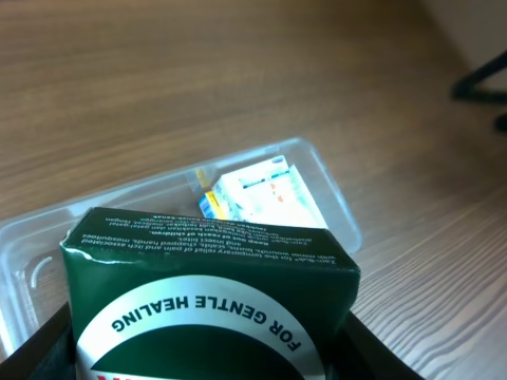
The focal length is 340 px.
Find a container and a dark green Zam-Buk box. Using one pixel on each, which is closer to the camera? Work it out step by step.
Container: pixel (26, 276), depth ≈ 31.7 cm
Dark green Zam-Buk box: pixel (211, 299), depth ≈ 6.7 cm
Depths: 6.7 < 31.7
Closer to the camera: dark green Zam-Buk box
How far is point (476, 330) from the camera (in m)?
0.472
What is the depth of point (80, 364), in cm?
6.2
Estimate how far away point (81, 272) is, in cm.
6.6
